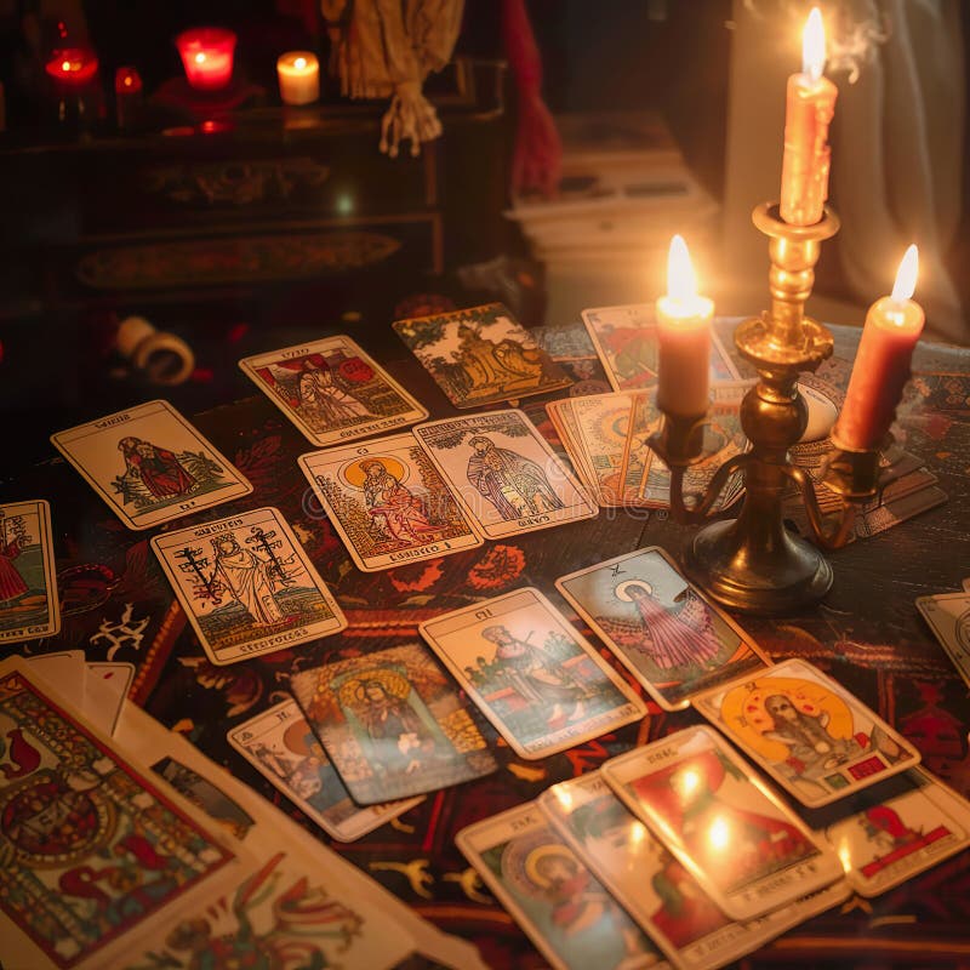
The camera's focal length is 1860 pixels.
the brass candle holder at column 770, row 429 distance from viewpoint ... 0.98 meters
distance camera to the tarot card at column 722, row 822 ... 0.91 meters
Euclidean distance the lit candle at column 806, row 131 to the votive candle in red glass holder at column 207, row 56 ... 0.93 meters
range to the votive candle in red glass holder at column 207, row 56 ... 1.69 meters
viewer distance to the lit candle at column 806, row 131 ... 0.88 meters
farther of point column 377, row 481 and point column 452, row 177 ... point column 452, row 177
point column 888, row 15 distance from lens ... 1.85 meters
